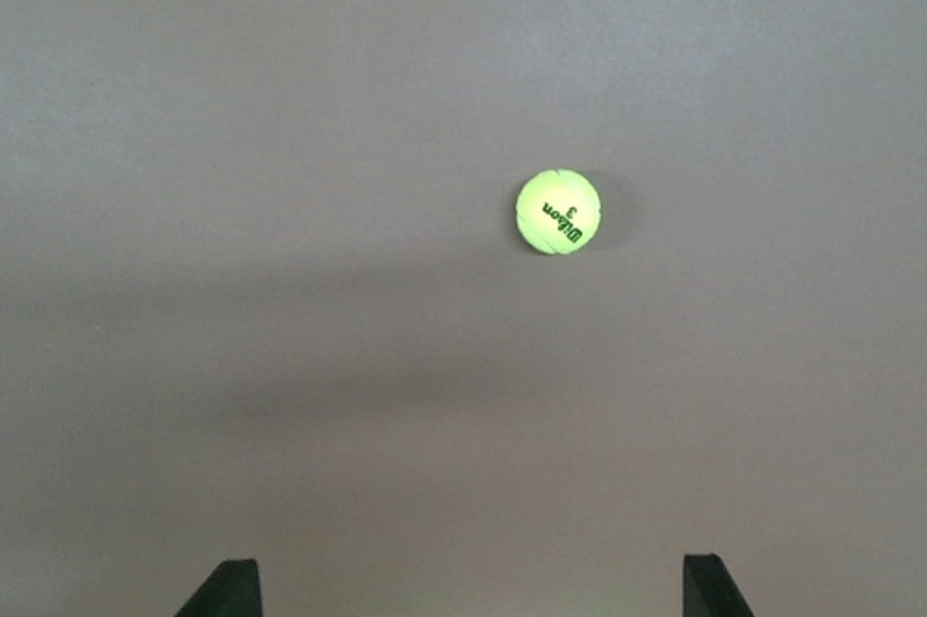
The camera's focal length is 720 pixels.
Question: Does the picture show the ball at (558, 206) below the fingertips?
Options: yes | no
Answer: no

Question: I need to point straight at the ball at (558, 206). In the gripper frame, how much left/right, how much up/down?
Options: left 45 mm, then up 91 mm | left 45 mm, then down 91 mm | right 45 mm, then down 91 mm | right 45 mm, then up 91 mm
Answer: right 45 mm, then up 91 mm

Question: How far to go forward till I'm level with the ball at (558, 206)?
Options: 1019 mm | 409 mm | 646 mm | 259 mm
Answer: 409 mm

